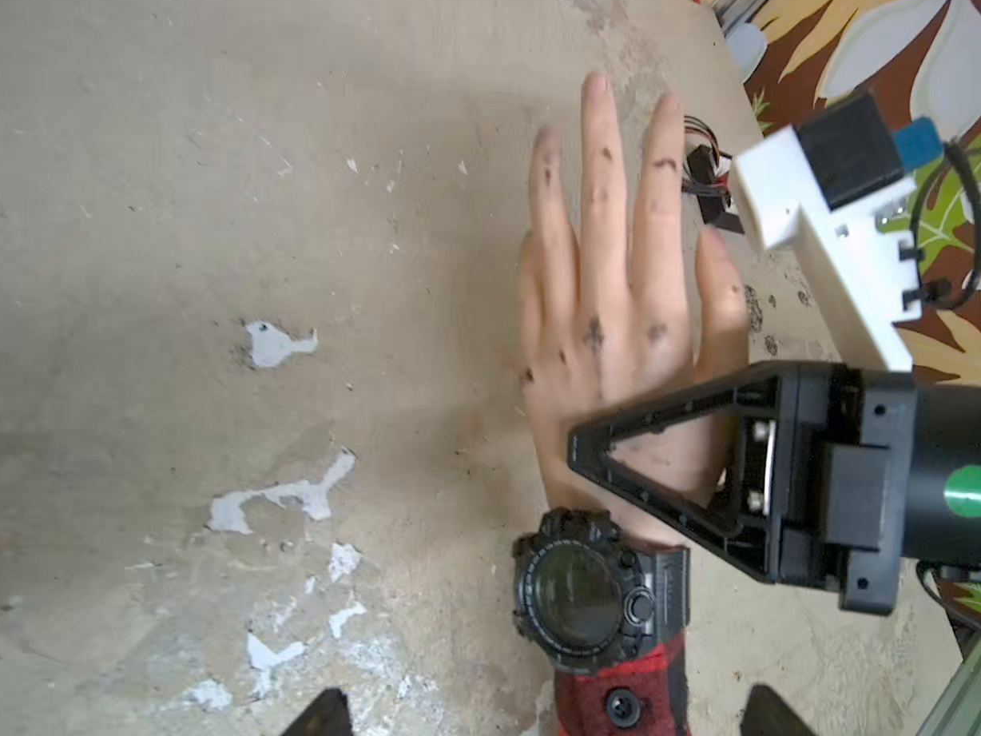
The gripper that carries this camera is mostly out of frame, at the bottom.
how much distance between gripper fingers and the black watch 10.8 cm
